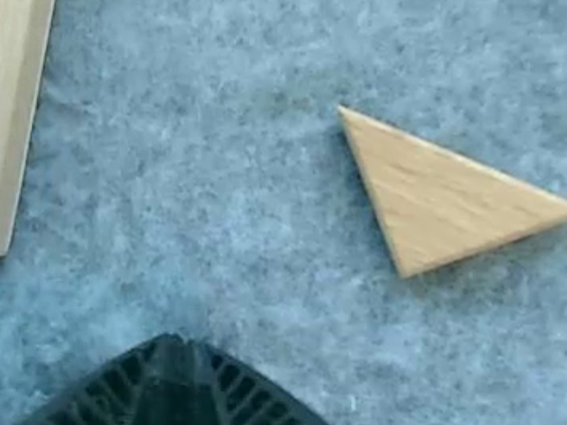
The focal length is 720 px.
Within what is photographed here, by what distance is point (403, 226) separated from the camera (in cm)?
13.1

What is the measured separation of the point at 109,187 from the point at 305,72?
46mm

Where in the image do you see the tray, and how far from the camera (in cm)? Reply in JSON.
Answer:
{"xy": [35, 42], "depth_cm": 14.9}

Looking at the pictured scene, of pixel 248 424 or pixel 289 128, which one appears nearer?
pixel 248 424

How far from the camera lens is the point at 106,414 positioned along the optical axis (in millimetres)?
104

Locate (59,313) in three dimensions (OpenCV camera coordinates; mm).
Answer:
(-45, 20, 141)

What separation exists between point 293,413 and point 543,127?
0.239ft

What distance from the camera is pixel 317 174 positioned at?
0.141 metres

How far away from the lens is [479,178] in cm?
13.0

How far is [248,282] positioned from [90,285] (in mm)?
32

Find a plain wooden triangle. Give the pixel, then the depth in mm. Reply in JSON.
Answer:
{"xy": [449, 197], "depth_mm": 130}

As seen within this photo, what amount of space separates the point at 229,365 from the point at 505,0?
8.7 cm

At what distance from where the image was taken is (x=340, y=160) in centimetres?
14.1

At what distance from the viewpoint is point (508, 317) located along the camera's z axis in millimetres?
134

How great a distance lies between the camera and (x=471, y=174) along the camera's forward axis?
0.130 m

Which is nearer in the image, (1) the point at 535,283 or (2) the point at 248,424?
(2) the point at 248,424

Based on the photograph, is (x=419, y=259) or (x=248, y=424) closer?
(x=248, y=424)

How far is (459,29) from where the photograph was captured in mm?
143

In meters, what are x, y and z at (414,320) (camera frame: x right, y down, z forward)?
(0.024, 0.020, 0.135)
